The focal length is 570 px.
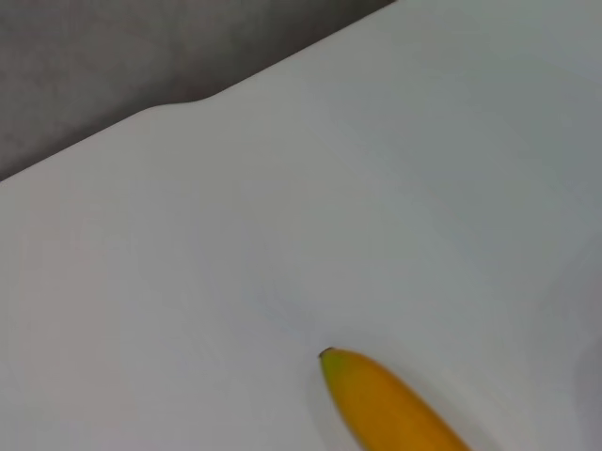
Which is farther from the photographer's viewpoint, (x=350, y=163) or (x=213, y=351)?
(x=350, y=163)

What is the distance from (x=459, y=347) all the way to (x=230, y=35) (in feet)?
1.030

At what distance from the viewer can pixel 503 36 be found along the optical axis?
0.427 m

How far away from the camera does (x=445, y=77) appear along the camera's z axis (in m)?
0.421

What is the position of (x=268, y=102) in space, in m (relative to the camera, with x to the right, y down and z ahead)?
(-0.021, -0.098, 0.449)

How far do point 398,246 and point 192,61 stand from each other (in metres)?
0.245

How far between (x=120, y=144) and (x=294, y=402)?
24.9 centimetres

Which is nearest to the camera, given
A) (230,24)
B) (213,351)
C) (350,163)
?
(213,351)

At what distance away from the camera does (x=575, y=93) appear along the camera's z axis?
1.254 ft

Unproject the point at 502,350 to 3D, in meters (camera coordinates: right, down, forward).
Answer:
(0.110, 0.065, 0.306)

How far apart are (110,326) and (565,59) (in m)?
0.352

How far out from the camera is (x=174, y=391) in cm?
32.4

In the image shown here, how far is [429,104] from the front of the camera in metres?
0.410

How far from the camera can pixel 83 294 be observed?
0.367 meters

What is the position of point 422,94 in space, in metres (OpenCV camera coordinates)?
(0.093, -0.097, 0.417)

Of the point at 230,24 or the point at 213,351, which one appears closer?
the point at 213,351

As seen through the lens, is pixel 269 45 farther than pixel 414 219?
Yes

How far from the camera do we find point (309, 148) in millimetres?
413

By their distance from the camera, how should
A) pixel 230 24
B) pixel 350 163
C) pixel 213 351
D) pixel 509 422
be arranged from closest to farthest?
pixel 509 422, pixel 213 351, pixel 350 163, pixel 230 24

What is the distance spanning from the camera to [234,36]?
481 mm

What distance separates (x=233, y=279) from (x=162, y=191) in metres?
0.097

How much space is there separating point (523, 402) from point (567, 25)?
0.915ft

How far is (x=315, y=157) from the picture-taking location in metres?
0.407
